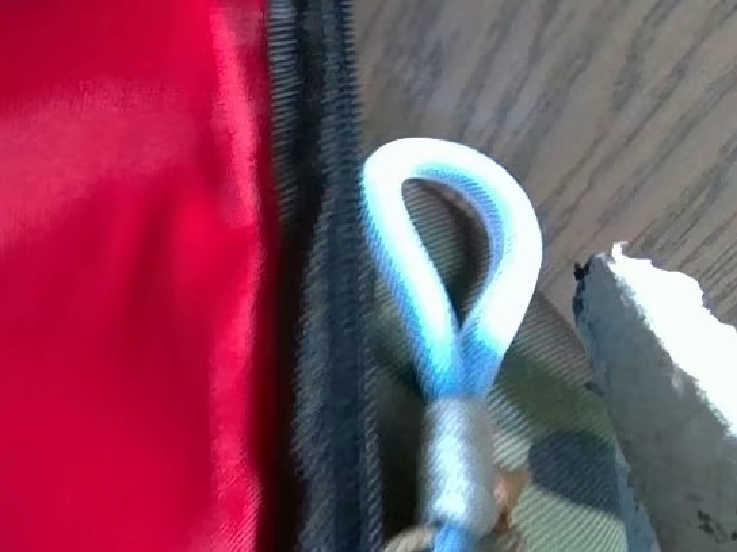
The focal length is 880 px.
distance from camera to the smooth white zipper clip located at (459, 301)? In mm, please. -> About 216 millimetres
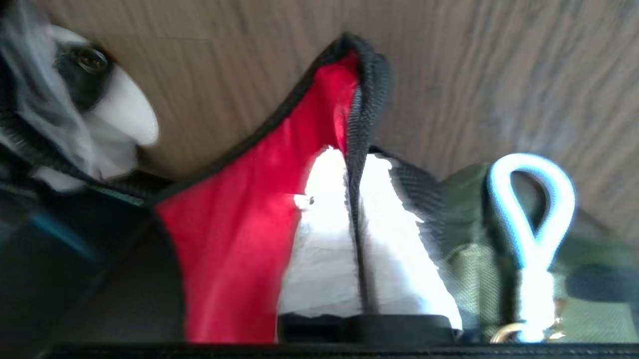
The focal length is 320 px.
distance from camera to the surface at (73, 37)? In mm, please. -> About 252 millimetres
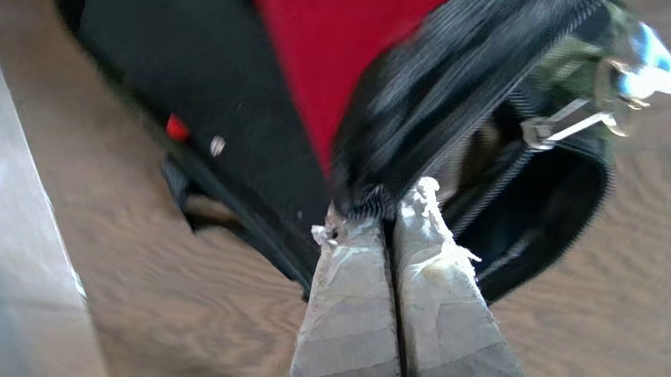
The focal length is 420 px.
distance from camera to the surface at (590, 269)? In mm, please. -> About 319 millimetres
